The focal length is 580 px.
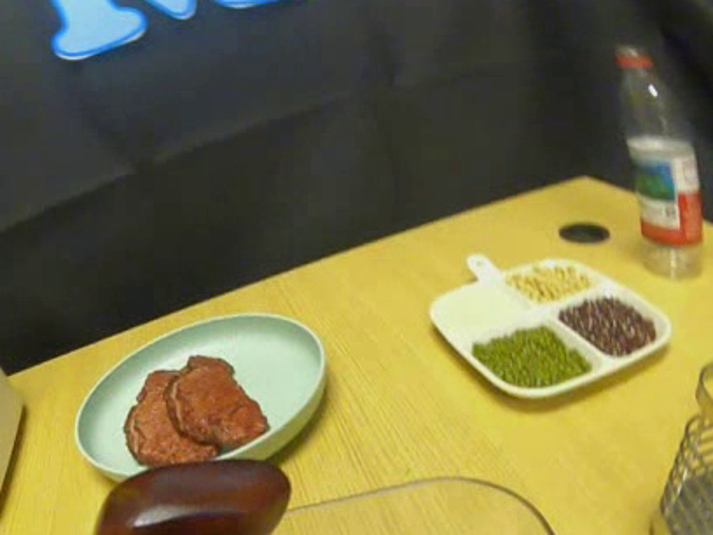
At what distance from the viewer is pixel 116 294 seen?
25.00 inches

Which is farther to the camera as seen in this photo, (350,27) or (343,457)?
(350,27)

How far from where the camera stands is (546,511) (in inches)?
10.35

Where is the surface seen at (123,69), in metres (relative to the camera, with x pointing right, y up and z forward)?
(-0.237, 0.272, 0.577)

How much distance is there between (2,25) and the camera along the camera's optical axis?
1.685 ft

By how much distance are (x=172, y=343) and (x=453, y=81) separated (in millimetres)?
530

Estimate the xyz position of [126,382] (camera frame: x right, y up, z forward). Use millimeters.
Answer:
(-192, -108, 433)

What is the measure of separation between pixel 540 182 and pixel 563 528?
63.7 centimetres

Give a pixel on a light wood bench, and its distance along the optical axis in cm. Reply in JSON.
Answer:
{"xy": [406, 427], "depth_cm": 35.0}

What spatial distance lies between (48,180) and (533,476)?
588 mm

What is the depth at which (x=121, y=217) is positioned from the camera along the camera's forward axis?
0.616 metres

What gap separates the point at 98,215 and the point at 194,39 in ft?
0.888

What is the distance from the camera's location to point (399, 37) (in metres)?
0.675

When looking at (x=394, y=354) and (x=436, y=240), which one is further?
(x=436, y=240)

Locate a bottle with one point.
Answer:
[659, 166]

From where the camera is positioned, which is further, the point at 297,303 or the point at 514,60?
the point at 514,60

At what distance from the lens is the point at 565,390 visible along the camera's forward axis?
13.13 inches

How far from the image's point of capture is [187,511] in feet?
0.225

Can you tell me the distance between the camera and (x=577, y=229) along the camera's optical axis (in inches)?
22.83

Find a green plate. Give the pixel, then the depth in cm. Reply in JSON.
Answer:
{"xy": [276, 368], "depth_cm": 42.7}

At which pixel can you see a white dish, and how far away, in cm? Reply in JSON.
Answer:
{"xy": [547, 324], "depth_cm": 41.4}
